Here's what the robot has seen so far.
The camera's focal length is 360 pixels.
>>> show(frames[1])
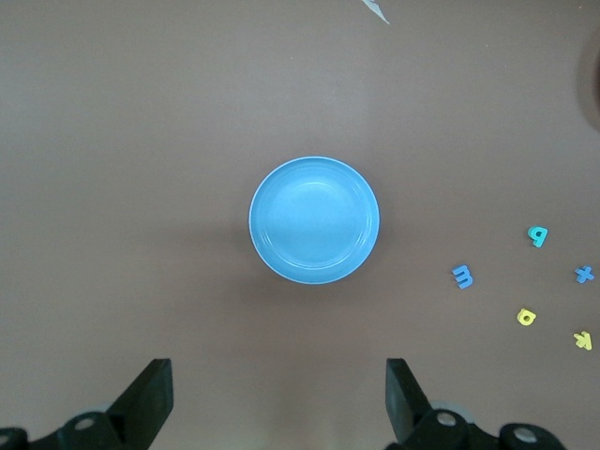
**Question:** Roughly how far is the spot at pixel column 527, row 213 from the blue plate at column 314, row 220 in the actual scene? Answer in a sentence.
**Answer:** The distance separating the spot at pixel column 527, row 213 and the blue plate at column 314, row 220 is roughly 34.1 centimetres.

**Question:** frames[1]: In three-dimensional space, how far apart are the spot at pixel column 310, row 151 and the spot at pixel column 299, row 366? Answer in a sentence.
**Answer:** Measured point to point, the spot at pixel column 310, row 151 and the spot at pixel column 299, row 366 are 36.1 centimetres apart.

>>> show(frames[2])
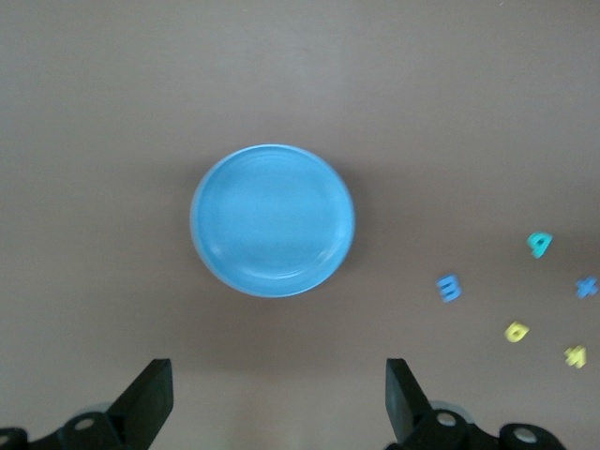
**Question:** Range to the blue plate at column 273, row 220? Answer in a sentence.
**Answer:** Looking through the camera, the blue plate at column 273, row 220 is about 46.7 centimetres away.

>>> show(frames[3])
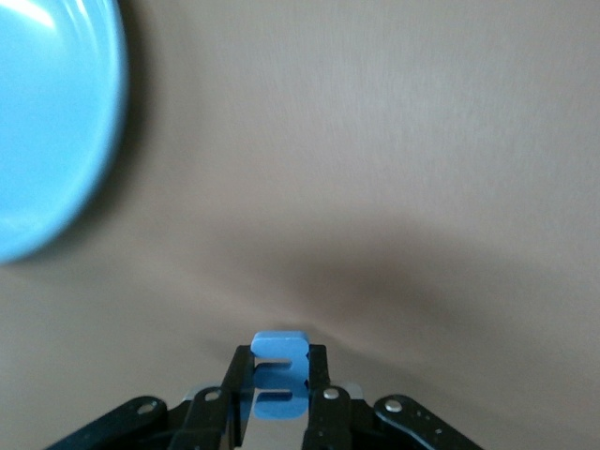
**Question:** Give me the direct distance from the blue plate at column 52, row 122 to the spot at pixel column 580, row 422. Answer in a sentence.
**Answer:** Going straight from the blue plate at column 52, row 122 to the spot at pixel column 580, row 422 covers 28.9 centimetres.

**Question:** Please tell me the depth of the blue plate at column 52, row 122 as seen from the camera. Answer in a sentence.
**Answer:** The distance from the camera to the blue plate at column 52, row 122 is 18.4 centimetres.

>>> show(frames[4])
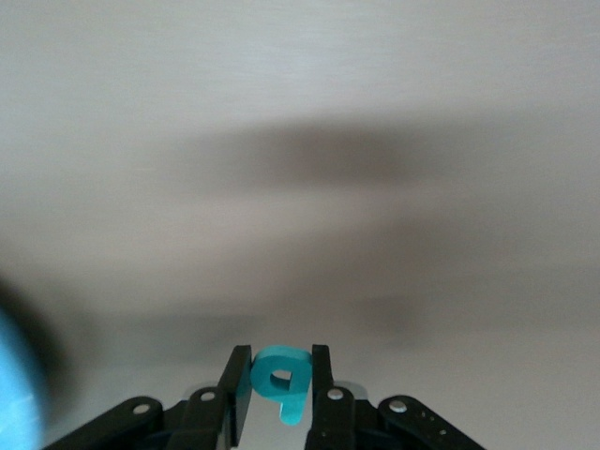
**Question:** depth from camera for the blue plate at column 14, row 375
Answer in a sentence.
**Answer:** The z-distance from the camera to the blue plate at column 14, row 375 is 19.4 centimetres.

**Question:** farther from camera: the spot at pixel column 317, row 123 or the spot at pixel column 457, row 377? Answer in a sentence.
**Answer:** Seen from the camera, of the spot at pixel column 317, row 123 and the spot at pixel column 457, row 377 the further one is the spot at pixel column 457, row 377.

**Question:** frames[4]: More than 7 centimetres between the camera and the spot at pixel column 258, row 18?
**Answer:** yes

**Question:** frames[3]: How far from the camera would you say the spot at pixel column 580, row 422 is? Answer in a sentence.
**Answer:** The depth of the spot at pixel column 580, row 422 is 16.1 centimetres.

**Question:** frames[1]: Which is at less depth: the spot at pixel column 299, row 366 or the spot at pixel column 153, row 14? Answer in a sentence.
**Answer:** Of the spot at pixel column 299, row 366 and the spot at pixel column 153, row 14, the lower depth value goes to the spot at pixel column 153, row 14.

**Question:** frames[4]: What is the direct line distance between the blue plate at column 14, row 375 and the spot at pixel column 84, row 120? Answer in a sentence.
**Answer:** The Euclidean distance from the blue plate at column 14, row 375 to the spot at pixel column 84, row 120 measures 14.2 centimetres.

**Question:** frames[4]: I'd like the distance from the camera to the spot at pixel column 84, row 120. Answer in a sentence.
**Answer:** Measured from the camera, the spot at pixel column 84, row 120 is 17.2 centimetres away.

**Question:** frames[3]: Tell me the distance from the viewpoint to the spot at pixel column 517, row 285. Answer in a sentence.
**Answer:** From the lens, the spot at pixel column 517, row 285 is about 15.8 centimetres away.

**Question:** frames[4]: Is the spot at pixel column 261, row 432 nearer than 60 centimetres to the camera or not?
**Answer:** yes

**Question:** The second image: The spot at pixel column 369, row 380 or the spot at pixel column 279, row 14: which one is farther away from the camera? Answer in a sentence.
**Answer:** In terms of distance to the camera, between the spot at pixel column 369, row 380 and the spot at pixel column 279, row 14 the larger belongs to the spot at pixel column 369, row 380.

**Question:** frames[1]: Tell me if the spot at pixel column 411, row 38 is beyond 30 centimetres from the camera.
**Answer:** yes

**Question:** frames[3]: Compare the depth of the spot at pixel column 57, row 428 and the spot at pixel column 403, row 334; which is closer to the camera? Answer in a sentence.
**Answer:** Of the spot at pixel column 57, row 428 and the spot at pixel column 403, row 334, the camera is closer to the spot at pixel column 403, row 334.

